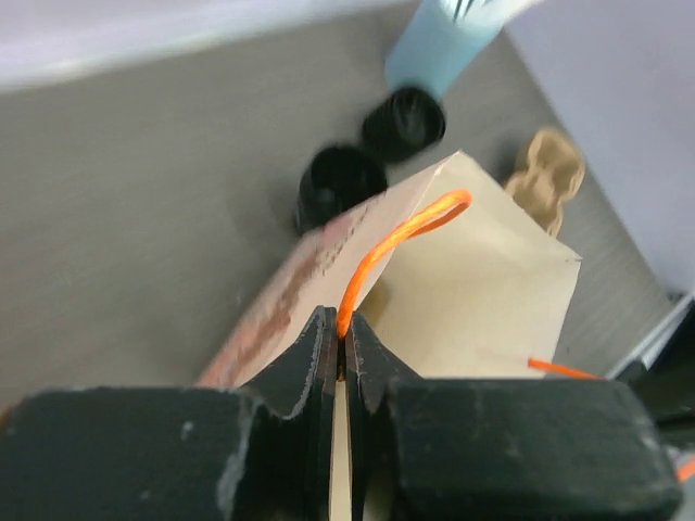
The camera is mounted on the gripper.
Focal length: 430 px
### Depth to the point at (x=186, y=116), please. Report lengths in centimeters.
53.4 centimeters, roughly.

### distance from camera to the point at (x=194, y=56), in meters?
Around 0.559 meters.

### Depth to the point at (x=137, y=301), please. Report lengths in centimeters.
Close to 46.0 centimeters.

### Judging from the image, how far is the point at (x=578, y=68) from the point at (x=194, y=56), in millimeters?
I'd say 658 millimeters.

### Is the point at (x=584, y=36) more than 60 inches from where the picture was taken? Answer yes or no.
No

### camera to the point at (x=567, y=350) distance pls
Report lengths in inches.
I'd say 25.7 inches.

